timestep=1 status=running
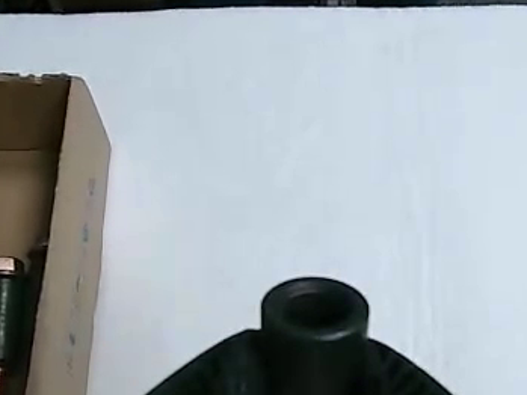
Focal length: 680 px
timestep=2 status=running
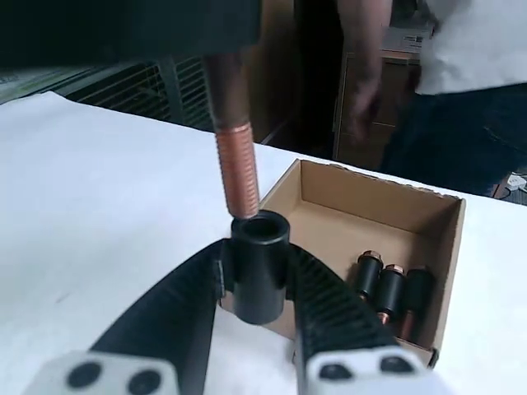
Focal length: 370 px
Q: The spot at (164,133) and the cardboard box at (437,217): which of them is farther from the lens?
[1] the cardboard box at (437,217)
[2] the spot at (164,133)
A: 2
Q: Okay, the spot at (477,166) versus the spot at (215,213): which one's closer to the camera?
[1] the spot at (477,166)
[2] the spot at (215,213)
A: 2
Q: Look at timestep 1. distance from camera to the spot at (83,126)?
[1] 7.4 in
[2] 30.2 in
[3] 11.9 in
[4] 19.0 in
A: 3
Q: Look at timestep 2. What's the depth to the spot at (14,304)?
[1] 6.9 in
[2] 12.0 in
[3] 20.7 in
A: 2
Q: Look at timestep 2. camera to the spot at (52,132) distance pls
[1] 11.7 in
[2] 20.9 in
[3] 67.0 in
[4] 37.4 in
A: 2
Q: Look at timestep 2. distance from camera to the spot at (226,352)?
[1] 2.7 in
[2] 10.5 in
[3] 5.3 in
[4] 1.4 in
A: 2
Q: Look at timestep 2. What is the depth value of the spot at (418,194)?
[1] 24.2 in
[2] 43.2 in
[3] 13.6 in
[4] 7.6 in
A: 3
